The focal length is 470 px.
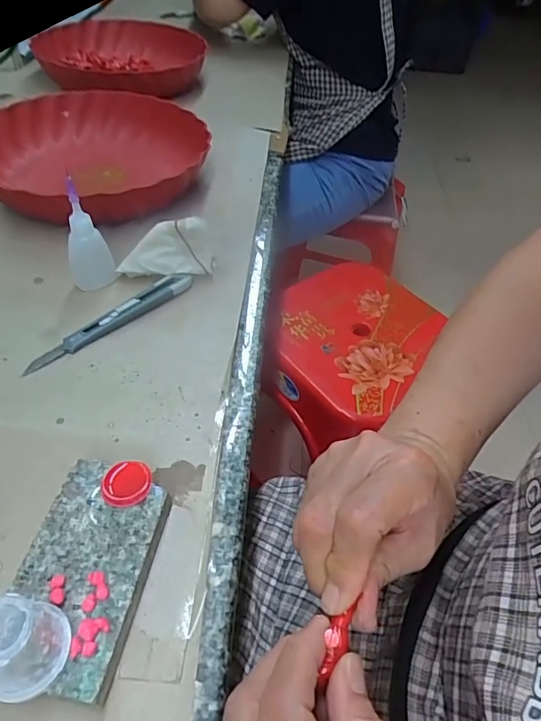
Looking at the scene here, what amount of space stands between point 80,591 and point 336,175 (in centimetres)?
89.7

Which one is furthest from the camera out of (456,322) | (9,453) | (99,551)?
(456,322)

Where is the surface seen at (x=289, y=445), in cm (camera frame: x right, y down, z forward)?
(4.9, 21.7, 121.5)

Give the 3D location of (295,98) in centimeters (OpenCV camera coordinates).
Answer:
(5.3, -55.0, 100.0)

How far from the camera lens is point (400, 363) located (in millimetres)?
719

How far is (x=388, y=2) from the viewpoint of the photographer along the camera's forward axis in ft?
2.995

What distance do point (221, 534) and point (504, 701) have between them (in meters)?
0.156

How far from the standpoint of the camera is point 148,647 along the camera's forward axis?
237mm

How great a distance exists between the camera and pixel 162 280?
1.338ft

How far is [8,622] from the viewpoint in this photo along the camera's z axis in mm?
191

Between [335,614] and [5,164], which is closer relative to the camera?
[335,614]

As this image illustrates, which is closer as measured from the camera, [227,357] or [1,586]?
[1,586]

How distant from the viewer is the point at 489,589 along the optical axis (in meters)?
0.217

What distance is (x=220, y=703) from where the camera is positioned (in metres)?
0.226

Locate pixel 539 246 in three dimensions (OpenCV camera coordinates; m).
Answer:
(0.196, -0.083, 0.346)

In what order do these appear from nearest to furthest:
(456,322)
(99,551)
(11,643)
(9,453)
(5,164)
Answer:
(11,643) → (99,551) → (9,453) → (456,322) → (5,164)

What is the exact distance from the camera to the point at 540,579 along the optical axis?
7.80 inches

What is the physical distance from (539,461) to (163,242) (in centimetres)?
32.1

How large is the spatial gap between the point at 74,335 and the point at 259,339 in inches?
5.65

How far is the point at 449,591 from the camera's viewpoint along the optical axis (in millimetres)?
305

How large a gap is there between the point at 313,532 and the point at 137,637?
11.4 cm

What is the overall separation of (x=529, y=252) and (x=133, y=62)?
0.722 metres
